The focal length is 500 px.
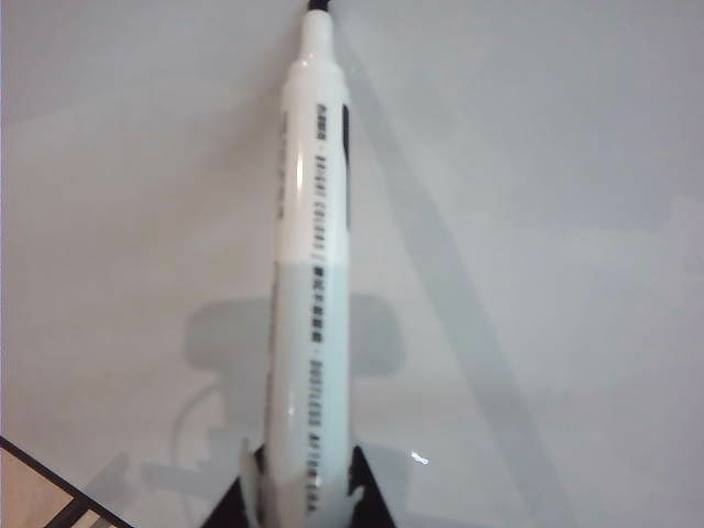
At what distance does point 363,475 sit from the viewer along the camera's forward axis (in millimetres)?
89

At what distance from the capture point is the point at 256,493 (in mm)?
84

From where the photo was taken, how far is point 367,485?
3.41 inches
